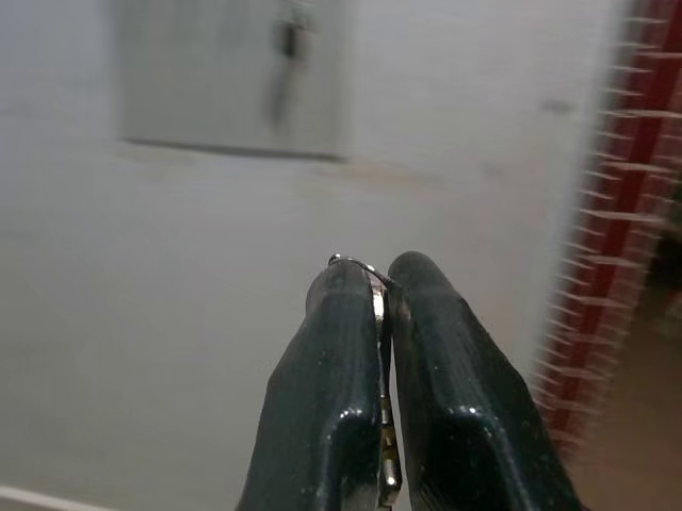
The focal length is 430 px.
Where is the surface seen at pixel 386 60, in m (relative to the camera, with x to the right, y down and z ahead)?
(0.050, -0.212, 0.475)

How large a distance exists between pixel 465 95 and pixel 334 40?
15.6 centimetres

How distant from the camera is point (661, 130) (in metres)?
0.428

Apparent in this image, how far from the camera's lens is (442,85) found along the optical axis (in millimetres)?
476

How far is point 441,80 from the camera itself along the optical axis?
47.4 centimetres

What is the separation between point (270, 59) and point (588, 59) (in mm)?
339

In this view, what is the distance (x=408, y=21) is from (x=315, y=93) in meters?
0.125

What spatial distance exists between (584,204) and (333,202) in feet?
0.961

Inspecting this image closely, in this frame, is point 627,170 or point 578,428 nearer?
point 627,170

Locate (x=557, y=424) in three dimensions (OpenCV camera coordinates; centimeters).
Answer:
(28.8, 22.8, 57.5)

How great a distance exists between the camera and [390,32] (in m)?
0.463

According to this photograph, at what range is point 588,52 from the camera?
17.31 inches

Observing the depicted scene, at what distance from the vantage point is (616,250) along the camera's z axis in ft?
1.577

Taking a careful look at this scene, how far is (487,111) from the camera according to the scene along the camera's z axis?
47.7 centimetres

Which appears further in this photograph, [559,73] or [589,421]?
[589,421]

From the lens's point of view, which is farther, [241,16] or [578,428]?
[578,428]

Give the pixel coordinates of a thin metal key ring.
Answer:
(369, 268)

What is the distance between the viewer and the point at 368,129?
0.506 metres
